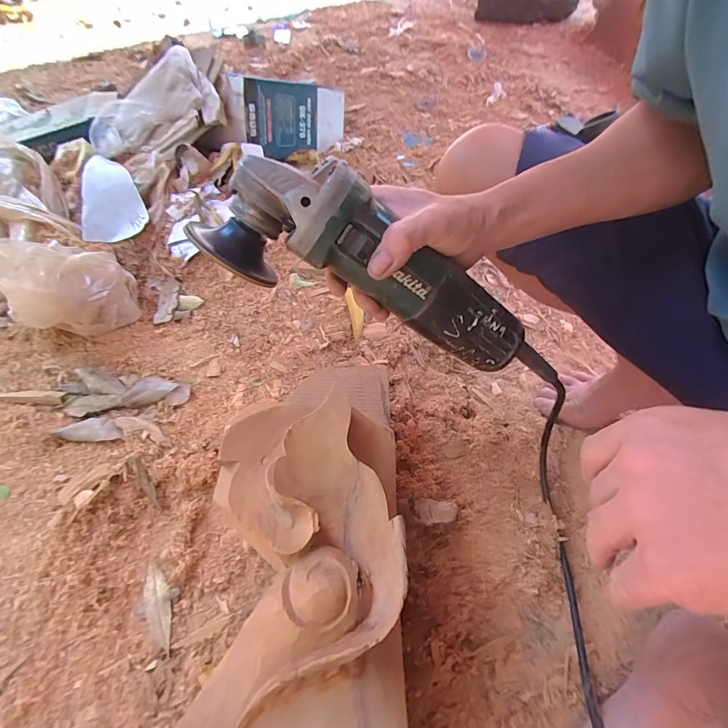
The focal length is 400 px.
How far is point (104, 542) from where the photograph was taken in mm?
477

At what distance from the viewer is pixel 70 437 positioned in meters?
0.55

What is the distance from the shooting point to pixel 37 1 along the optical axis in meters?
1.42

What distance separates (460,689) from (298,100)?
103.8 centimetres

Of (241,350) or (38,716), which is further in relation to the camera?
(241,350)

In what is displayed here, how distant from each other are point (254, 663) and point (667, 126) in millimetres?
482

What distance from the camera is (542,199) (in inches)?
12.60

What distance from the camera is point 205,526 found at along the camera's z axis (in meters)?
0.51

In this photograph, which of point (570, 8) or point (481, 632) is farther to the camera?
point (570, 8)

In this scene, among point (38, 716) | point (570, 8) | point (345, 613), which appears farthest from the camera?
point (570, 8)

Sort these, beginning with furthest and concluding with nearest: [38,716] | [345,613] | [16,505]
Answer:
[16,505] > [38,716] > [345,613]

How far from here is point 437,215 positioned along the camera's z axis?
0.29 metres

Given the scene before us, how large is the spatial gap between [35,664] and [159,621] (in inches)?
4.60

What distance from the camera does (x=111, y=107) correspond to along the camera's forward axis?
0.80 m

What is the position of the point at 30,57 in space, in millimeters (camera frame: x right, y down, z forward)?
(-1052, -966, 1259)

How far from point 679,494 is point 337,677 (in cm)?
25.2

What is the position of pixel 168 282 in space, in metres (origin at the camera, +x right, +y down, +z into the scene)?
(-0.344, -0.143, 0.700)

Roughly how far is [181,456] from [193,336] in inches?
8.52

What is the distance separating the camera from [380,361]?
613mm

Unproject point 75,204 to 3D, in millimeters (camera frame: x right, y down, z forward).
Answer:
(-533, -294, 737)

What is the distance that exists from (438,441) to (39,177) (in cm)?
84.8

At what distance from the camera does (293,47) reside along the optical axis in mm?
1263

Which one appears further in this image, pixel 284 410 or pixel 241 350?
pixel 241 350
